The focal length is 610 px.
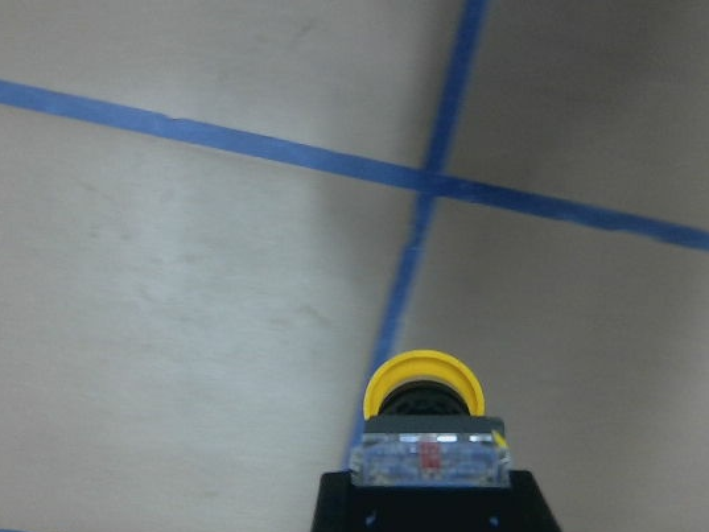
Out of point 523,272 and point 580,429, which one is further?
point 580,429

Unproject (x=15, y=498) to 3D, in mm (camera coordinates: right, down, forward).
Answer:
(-183, 126, 332)

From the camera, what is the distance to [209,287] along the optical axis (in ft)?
0.98

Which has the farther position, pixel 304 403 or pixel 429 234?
pixel 304 403

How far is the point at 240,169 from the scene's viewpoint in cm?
28.3

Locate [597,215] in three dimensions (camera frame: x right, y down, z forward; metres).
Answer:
(0.117, -0.024, 0.293)

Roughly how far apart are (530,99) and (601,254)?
0.09m

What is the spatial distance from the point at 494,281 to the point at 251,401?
139 millimetres

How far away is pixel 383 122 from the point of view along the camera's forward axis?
278 mm

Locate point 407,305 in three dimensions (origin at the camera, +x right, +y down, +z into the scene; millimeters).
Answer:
(26, 20, 305)

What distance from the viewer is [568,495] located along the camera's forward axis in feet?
1.13

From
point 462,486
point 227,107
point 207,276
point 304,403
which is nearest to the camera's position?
point 462,486

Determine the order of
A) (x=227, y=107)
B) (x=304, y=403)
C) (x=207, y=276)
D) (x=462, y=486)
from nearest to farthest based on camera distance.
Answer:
(x=462, y=486) < (x=227, y=107) < (x=207, y=276) < (x=304, y=403)

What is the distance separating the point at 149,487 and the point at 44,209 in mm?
157

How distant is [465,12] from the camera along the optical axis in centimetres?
26.5

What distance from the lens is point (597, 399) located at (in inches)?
12.78

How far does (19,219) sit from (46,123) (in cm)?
4.7

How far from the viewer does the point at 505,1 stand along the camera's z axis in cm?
26.3

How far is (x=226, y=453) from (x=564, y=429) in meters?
0.18

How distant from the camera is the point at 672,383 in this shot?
1.059 ft

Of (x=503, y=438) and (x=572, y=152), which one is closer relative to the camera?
(x=503, y=438)

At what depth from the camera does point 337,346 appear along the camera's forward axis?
1.019 ft
